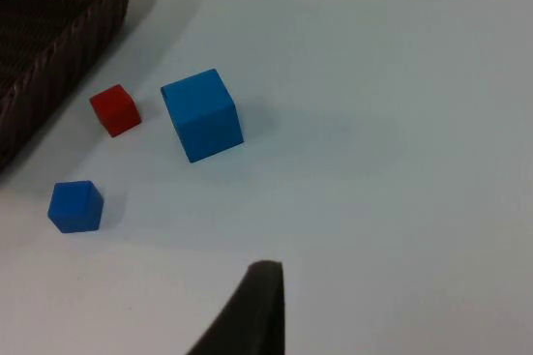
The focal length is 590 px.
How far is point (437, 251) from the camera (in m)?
0.430
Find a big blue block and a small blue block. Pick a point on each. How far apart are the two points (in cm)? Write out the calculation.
Big blue block: pixel (198, 101), depth ≈ 47.4 cm
Small blue block: pixel (75, 207), depth ≈ 44.1 cm
Offset across the image ≈ 11.8 cm
Depth offset = 47.4 − 44.1 = 3.3 cm
Total distance = √(offset across the image² + depth offset²) = √(11.8² + 3.3²) = 12.3 cm
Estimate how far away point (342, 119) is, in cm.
52.0
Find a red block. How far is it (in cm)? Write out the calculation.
Position in the image: (114, 106)
Edge pixels: (105, 89), (125, 129)
Size in the image = √((125 − 105)² + (129 − 89)²) = 45 px
Actual size ≈ 3.8 cm
Depth = focal length × actual size ÷ size in the image = 590 × 3.8 ÷ 45 = 49.8 cm
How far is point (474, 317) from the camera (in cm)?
39.6
